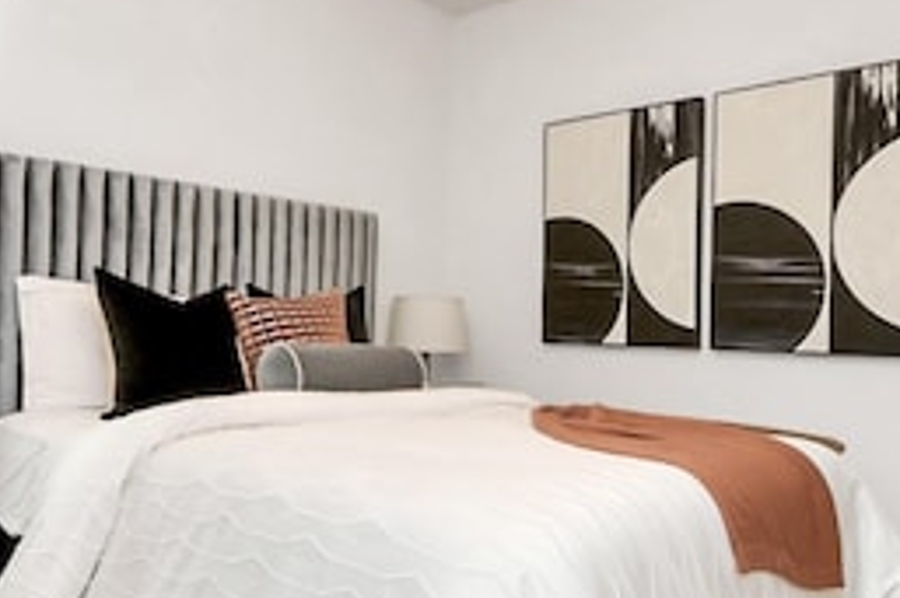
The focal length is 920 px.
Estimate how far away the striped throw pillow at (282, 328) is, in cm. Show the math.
Edge pixels: (236, 338), (352, 338)
True span ≈ 36.4 cm
Apparent span = 352 - 236 = 116 px
Depth = focal length · true span / apparent span = 920 · 36.4 / 116 = 288.7 cm
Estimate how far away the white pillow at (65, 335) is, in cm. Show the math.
Edge pixels: (65, 278), (65, 411)
True span ≈ 38.9 cm
Apparent span = 411 - 278 = 133 px
Depth = focal length · true span / apparent span = 920 · 38.9 / 133 = 269.1 cm
